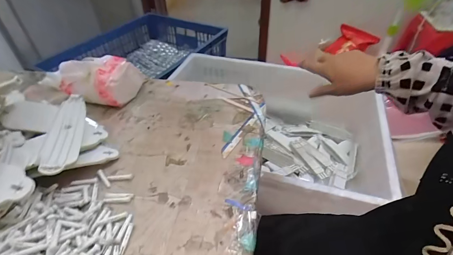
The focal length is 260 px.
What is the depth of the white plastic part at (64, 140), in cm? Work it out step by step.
Opposite edges: (79, 95), (52, 175)
Real span ≈ 13.1 cm
Span in the image = √((79 - 52)² + (175 - 95)²) = 84 px
Depth = focal length · real span / span in the image = 260 · 13.1 / 84 = 40.5 cm
